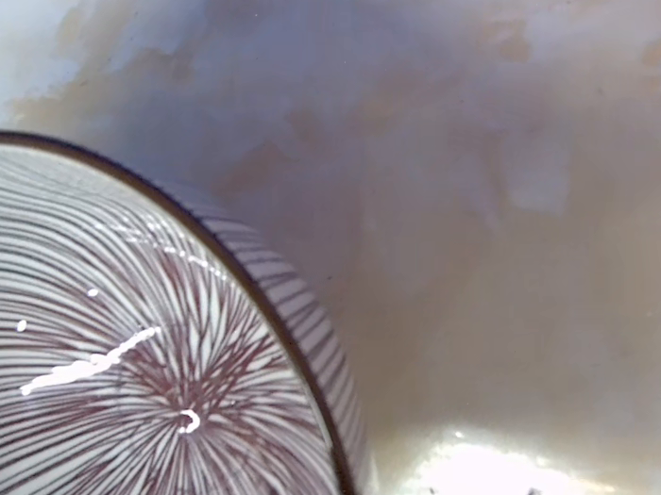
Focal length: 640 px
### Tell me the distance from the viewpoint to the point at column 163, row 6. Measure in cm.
14.7 cm

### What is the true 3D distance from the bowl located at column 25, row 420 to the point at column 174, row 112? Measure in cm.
6.9 cm

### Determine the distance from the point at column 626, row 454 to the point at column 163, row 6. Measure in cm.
13.5 cm

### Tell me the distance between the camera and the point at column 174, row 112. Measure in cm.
15.1 cm

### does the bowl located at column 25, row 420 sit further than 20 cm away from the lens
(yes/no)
no

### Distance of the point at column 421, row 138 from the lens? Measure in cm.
13.0 cm

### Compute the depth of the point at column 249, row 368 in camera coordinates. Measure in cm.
13.9 cm

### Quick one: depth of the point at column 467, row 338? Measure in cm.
13.4 cm

